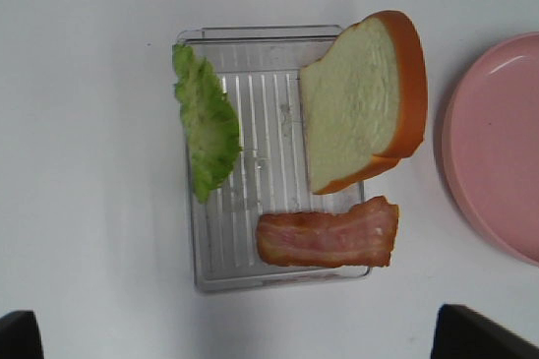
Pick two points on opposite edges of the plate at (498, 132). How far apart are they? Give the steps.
True span ≈ 17.3 cm
Edges: (497, 45), (497, 246)
Span in pixels = 246 - 45 = 201 px
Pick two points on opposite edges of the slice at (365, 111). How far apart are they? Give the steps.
True span ≈ 10.3 cm
Edges: (357, 23), (372, 176)
Span in pixels = √((372 - 357)² + (176 - 23)²) = 154 px
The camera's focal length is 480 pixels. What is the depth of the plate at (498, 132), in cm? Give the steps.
Distance from the camera = focal length × true span / span in pixels = 480 × 17.3 / 201 = 41.3 cm
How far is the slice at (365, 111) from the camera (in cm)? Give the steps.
Distance from the camera = focal length × true span / span in pixels = 480 × 10.3 / 154 = 32.1 cm
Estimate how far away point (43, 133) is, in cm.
38.6
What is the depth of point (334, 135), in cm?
35.9
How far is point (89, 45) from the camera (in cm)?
40.1
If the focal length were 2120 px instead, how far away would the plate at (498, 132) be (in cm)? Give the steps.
Distance from the camera = focal length × true span / span in pixels = 2120 × 17.3 / 201 = 182.5 cm
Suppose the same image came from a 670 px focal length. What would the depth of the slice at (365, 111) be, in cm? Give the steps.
Distance from the camera = focal length × true span / span in pixels = 670 × 10.3 / 154 = 44.8 cm
